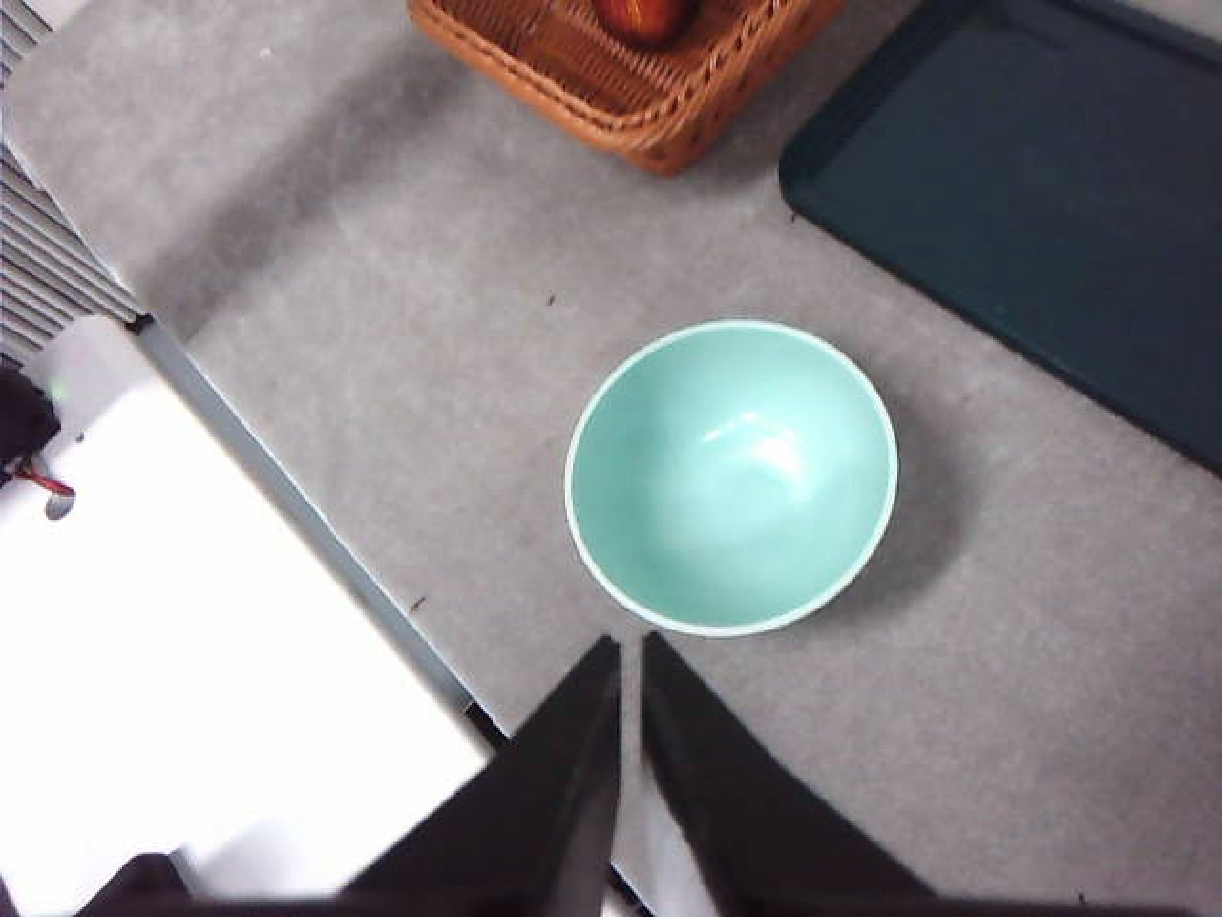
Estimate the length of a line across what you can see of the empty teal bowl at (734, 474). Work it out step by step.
Real size: about 11.8 cm
Edges: (566, 478), (896, 478)
Apparent size = 896 - 566 = 330 px
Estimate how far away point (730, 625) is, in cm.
30.1
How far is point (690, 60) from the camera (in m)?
0.447
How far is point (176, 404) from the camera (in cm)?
46.8
